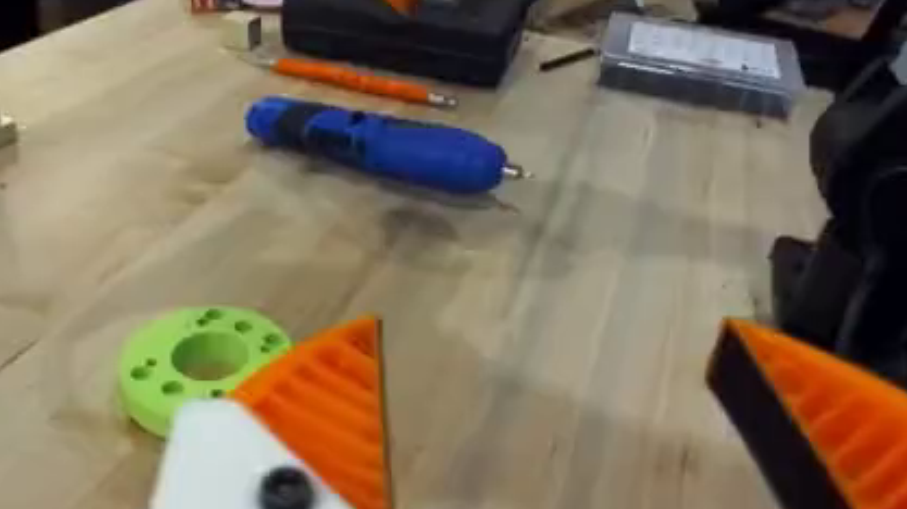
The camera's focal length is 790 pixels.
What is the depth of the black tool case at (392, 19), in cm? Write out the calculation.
True size ≈ 24.0 cm
Opposite edges: (283, 1), (519, 41)
Size in the image = sqrt((519 - 283)^2 + (41 - 1)^2) = 239 px
Distance = focal length * true size / size in the image = 790 * 24.0 / 239 = 79.3 cm
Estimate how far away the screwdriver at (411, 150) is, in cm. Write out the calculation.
True size ≈ 22.4 cm
Opposite edges: (249, 115), (527, 176)
Size in the image = sqrt((527 - 249)^2 + (176 - 115)^2) = 285 px
Distance = focal length * true size / size in the image = 790 * 22.4 / 285 = 62.1 cm
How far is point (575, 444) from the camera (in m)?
0.396
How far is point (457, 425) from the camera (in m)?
0.400
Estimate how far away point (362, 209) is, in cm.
56.9
